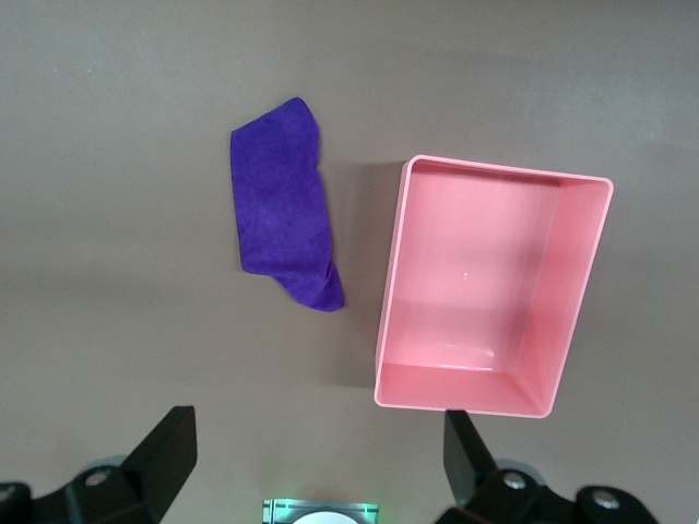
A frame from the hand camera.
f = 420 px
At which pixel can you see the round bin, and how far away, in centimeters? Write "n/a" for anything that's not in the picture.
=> n/a
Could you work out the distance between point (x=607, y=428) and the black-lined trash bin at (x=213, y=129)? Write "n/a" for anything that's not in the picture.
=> n/a
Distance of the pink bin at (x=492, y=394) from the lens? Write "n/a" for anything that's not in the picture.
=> 59.9 centimetres
